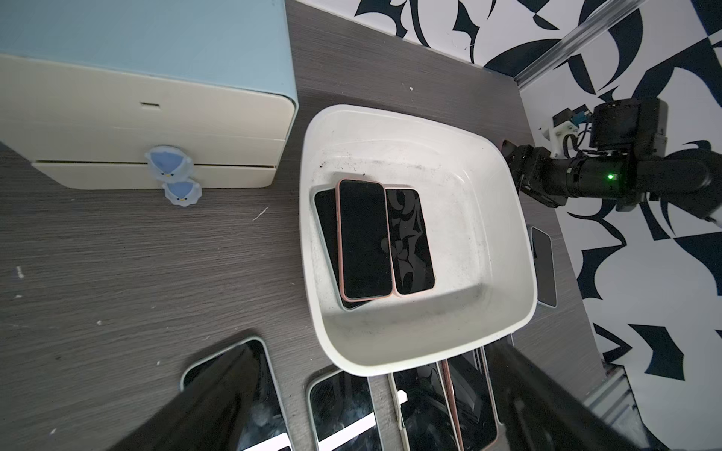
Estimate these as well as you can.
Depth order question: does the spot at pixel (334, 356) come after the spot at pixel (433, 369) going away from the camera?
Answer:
No.
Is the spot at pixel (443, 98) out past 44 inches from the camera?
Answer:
No.
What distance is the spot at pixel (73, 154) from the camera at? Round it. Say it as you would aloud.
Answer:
Seven inches.
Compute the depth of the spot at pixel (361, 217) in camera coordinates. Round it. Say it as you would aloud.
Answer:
Thirteen inches.
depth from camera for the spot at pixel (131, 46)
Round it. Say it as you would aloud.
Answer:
Five inches.
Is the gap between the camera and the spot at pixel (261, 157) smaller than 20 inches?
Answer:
Yes.
